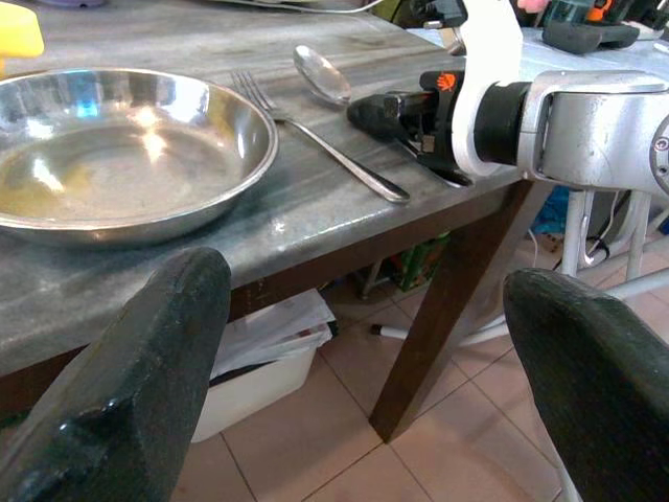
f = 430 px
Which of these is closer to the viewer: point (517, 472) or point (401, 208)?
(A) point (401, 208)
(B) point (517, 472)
A

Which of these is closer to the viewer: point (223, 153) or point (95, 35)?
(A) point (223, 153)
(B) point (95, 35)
A

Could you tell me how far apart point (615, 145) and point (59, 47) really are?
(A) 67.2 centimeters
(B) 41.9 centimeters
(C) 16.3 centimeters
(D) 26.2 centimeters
B

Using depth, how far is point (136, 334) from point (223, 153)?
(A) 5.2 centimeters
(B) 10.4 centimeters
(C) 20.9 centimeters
C

